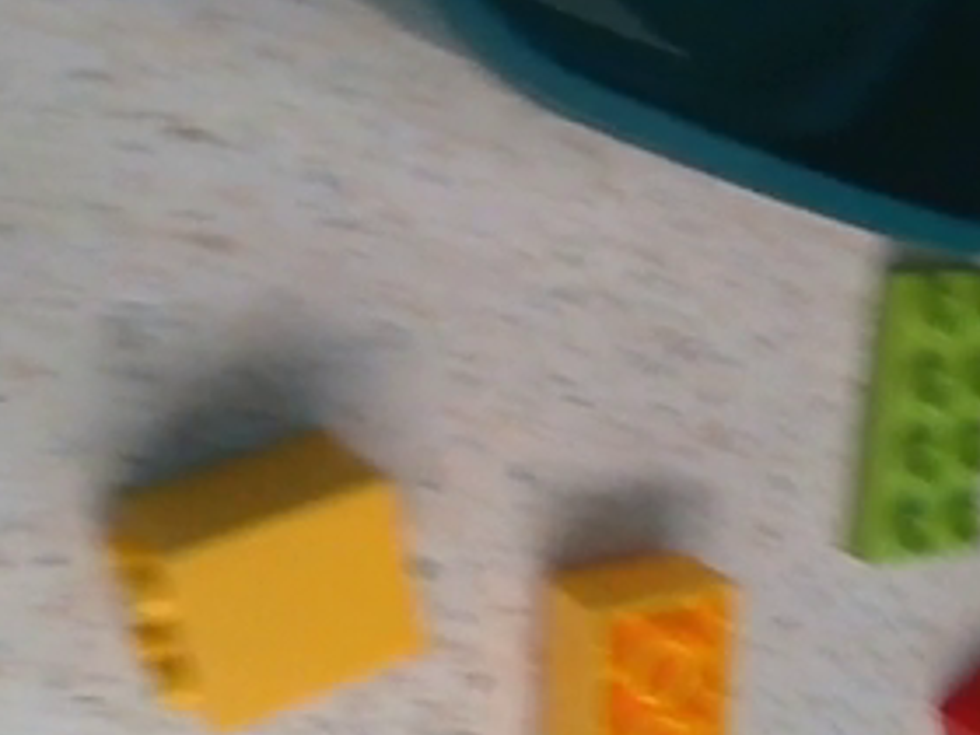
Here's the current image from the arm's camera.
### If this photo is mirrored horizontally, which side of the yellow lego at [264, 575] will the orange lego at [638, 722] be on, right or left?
left

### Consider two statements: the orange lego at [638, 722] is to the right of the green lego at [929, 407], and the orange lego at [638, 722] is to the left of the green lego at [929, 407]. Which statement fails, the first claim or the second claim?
the first claim

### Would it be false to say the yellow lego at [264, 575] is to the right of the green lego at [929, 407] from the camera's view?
yes

